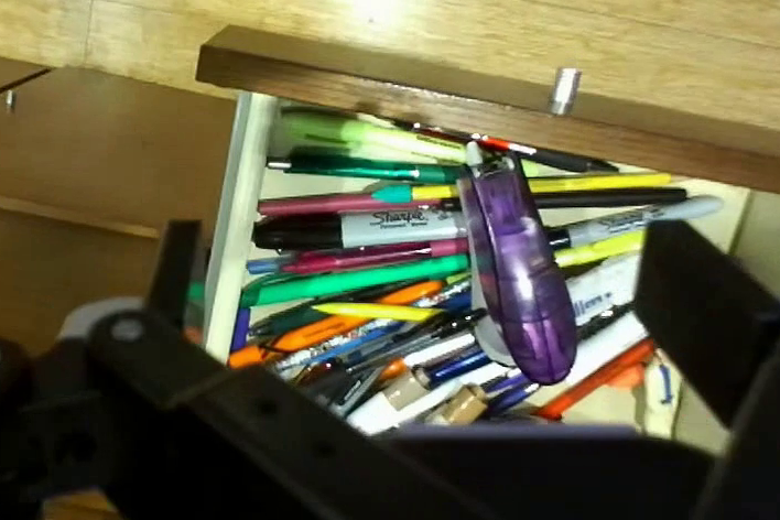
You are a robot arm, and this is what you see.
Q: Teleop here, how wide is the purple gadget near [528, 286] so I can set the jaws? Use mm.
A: 44
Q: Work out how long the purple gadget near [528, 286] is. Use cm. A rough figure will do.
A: 12
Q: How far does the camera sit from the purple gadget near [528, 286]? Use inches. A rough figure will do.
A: 16
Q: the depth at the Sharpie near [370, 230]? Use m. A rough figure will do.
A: 0.46
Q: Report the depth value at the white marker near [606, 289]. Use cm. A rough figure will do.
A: 46
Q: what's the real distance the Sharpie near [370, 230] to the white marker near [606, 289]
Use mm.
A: 136
